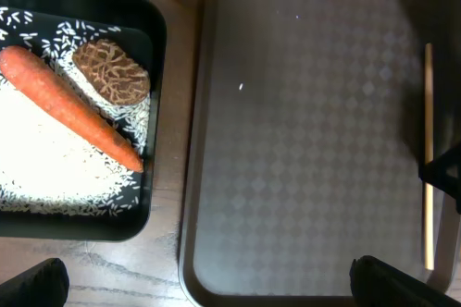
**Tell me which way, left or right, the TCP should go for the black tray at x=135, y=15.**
left

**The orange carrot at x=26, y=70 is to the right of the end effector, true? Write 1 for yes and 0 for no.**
0

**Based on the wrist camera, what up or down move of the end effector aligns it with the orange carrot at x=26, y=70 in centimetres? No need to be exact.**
4 cm up

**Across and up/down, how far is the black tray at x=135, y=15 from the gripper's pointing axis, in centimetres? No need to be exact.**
6 cm left / 8 cm up

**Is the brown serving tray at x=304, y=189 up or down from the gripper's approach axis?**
down

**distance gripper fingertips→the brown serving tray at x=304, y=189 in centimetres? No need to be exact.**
around 22 cm

